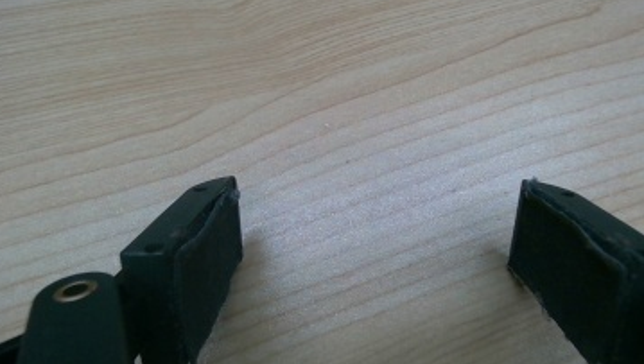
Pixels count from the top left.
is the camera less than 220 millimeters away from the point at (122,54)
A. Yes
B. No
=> A
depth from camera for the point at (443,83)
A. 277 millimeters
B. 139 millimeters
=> B
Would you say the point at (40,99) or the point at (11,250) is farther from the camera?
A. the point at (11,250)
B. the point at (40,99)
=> B
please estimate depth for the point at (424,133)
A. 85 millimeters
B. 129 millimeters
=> B
